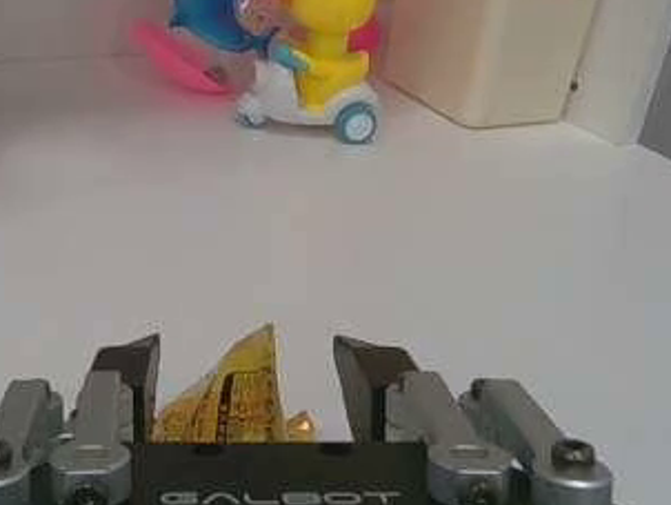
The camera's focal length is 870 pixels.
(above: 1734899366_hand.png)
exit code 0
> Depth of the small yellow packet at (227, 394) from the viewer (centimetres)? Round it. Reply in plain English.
The camera is 23 centimetres from the small yellow packet at (227, 394).
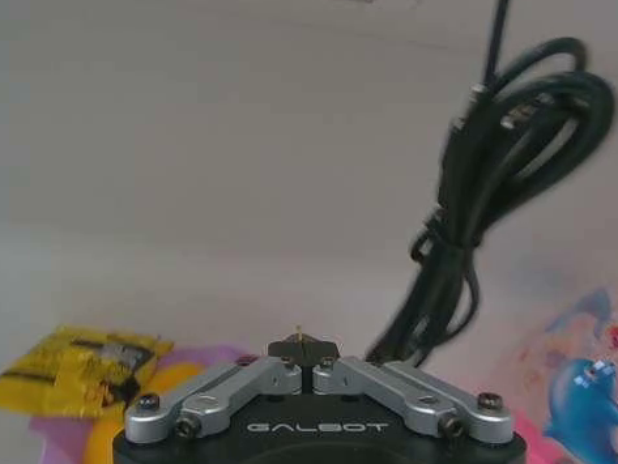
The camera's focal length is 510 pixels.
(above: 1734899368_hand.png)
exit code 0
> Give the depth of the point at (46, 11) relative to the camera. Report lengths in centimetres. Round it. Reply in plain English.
Approximately 40 centimetres.
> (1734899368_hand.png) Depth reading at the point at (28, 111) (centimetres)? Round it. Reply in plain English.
The point at (28, 111) sits about 41 centimetres away.
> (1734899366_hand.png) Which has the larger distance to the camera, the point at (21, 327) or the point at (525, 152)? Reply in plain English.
The point at (525, 152), it's more distant.
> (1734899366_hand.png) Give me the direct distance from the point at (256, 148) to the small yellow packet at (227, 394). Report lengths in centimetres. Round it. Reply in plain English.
Straight line: 31 centimetres.
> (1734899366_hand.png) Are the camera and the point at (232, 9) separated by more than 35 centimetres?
Yes
